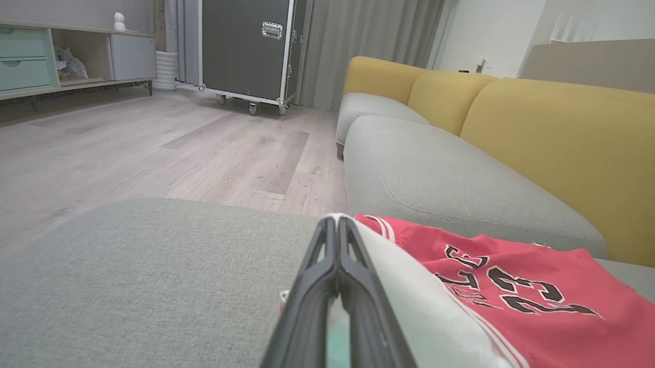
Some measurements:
Q1. How far from the yellow backrest seen at <568, 146> is the wheeled black case seen at <249, 41>? Use a full sentence.
A1. The vector from the wheeled black case seen at <249, 41> to the yellow backrest seen at <568, 146> has a length of 2.23 m.

Q2. Depth of the yellow backrest seen at <568, 146> from the viewer? Use a full sentence.
A2. The photo places the yellow backrest seen at <568, 146> at a depth of 0.82 m.

Q3. Any idea how far the spot at <123, 44> is from the spot at <208, 126>? Use a full sentence.
A3. In the real scene, the spot at <123, 44> and the spot at <208, 126> are separated by 0.89 m, point to point.

Q4. how far away is the wheeled black case seen at <249, 41> from the camera in this shot
Use a full sentence.
A4. The estimated depth of the wheeled black case seen at <249, 41> from the camera is 2.28 m.

Q5. How far is the spot at <208, 126> from where the picture was taken? Use a full sentence.
A5. Seen from the camera, the spot at <208, 126> lies at a depth of 1.98 m.

Q6. Kindly provide the distance between the spot at <587, 76> and the spot at <291, 44>. Use a full sentence.
A6. The spot at <587, 76> and the spot at <291, 44> are 2.02 m apart.

